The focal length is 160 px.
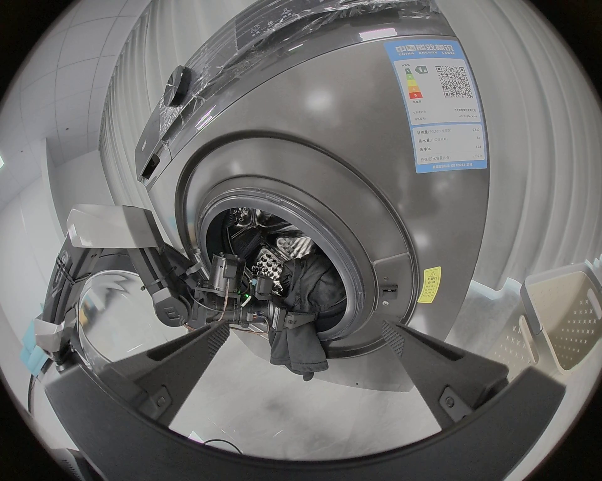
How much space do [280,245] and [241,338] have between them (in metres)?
0.383

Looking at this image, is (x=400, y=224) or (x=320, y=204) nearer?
(x=400, y=224)

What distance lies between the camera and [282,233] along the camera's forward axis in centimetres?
60.1

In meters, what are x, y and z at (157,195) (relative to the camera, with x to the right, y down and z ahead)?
(-0.316, -0.100, 0.282)

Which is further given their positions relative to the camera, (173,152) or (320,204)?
(173,152)

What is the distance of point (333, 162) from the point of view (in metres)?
0.134

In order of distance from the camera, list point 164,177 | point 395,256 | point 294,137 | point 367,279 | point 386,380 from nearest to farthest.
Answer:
1. point 294,137
2. point 395,256
3. point 367,279
4. point 164,177
5. point 386,380

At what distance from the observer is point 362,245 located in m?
0.171

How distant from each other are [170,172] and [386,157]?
12.47 inches

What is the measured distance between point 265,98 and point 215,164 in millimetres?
107

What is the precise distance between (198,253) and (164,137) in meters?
0.246

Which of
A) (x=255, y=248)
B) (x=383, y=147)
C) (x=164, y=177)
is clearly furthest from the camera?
(x=255, y=248)

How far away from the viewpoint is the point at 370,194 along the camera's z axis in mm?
136

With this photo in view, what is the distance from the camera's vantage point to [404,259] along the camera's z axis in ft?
0.500

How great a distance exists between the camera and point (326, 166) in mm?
139

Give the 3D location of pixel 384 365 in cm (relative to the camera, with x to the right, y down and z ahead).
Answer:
(17.2, 26.0, 26.2)

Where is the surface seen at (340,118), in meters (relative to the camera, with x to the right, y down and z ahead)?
(0.032, -0.098, 0.110)

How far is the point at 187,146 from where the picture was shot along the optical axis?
180 millimetres

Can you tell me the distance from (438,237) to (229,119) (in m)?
0.240

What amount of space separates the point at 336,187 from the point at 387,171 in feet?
0.155

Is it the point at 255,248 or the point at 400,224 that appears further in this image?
the point at 255,248

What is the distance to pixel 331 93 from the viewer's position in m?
0.101

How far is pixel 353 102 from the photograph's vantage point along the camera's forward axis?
99 mm
